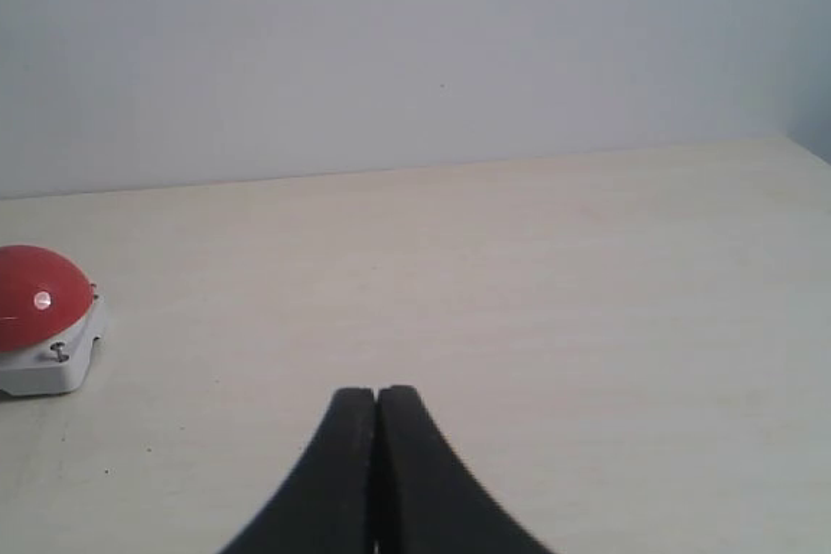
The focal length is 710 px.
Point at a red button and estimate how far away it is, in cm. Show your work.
Position in the image: (13, 300)
Endpoints: (11, 245), (20, 395)
Span in pixels = √((20 - 11)² + (395 - 245)²) = 150 px
True span ≈ 9.2 cm
Distance from the camera = focal length · true span / span in pixels = 710 · 9.2 / 150 = 43.5 cm
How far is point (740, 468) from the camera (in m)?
0.35
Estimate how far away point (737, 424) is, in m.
0.38
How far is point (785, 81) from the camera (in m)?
0.66
